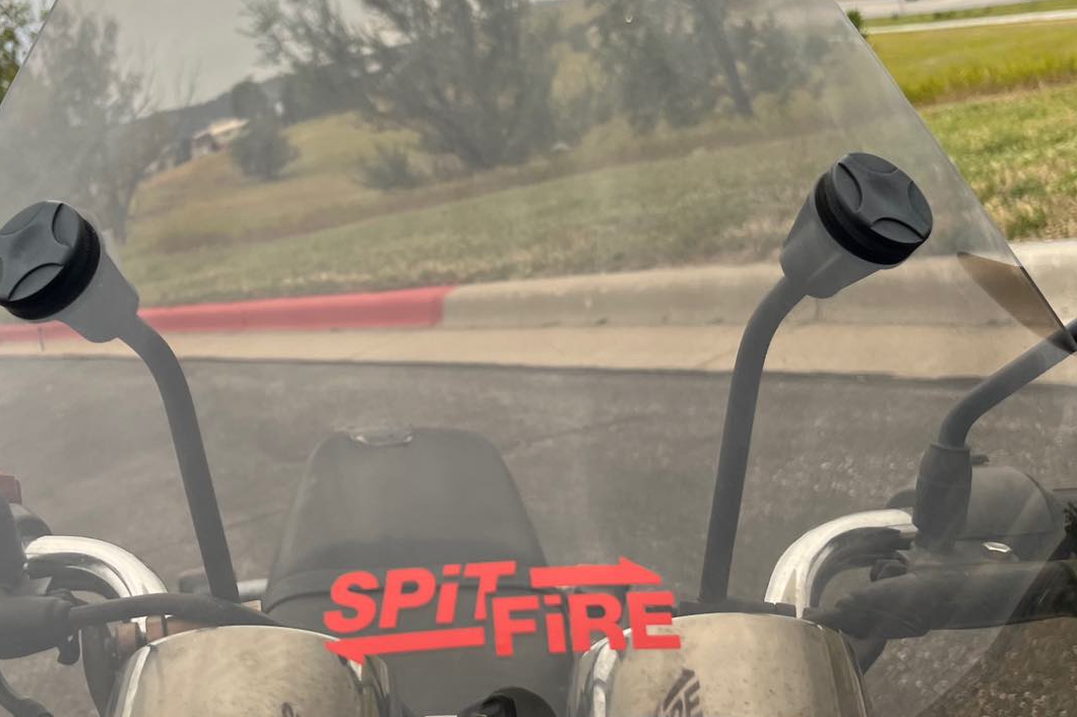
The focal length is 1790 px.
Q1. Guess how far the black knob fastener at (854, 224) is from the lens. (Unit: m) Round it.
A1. Depth: 0.59 m.

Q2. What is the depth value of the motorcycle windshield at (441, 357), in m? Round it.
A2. Close to 0.68 m.

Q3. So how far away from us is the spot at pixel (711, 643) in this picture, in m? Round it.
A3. 0.53 m.

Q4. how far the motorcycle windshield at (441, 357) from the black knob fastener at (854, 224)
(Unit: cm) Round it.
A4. Around 17 cm, point to point.

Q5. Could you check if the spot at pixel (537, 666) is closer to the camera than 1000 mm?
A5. yes

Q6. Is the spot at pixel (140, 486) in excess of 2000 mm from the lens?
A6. no

